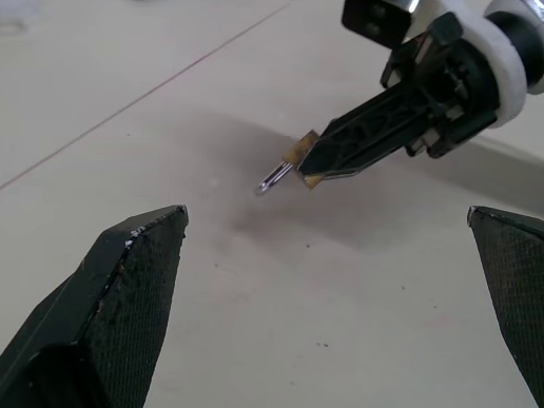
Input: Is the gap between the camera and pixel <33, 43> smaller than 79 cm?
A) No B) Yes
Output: B)
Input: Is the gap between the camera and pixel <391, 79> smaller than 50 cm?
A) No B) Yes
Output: B)
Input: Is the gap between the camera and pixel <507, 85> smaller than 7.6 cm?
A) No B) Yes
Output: A)
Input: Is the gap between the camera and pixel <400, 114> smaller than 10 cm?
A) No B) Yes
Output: A)
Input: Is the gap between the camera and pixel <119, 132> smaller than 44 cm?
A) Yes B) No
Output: A)
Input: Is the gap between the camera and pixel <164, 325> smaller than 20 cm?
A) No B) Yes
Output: B)
